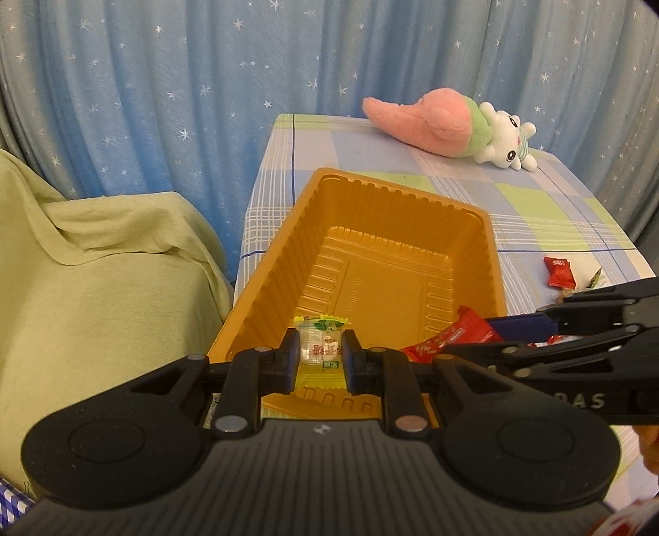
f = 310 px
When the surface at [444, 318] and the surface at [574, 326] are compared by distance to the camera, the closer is the surface at [574, 326].
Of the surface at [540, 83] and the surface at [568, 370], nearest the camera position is the surface at [568, 370].
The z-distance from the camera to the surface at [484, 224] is 31.2 centimetres.
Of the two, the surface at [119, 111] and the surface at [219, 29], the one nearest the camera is the surface at [219, 29].
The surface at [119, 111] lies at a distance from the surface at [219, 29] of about 37.6 centimetres.
